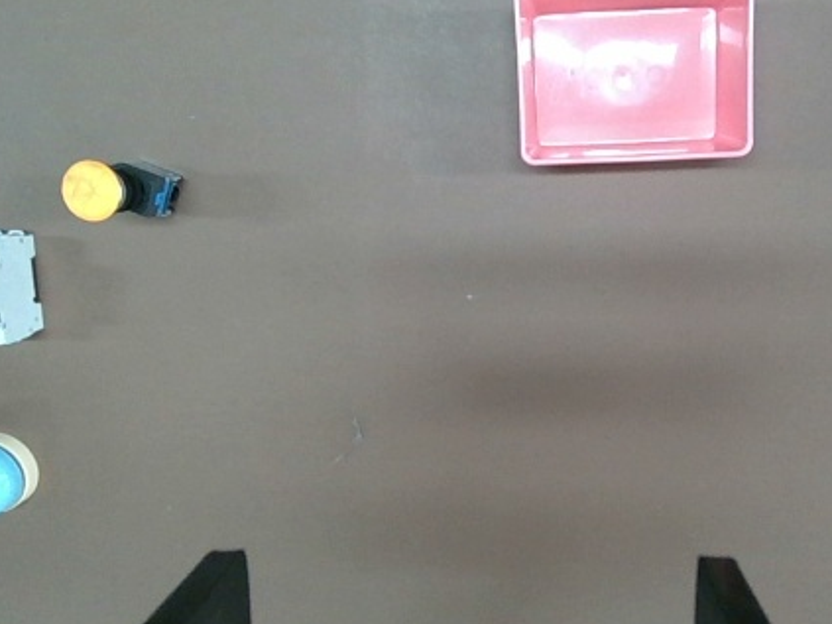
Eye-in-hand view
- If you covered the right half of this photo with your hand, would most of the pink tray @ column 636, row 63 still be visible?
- No
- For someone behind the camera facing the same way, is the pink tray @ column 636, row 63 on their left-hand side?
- No
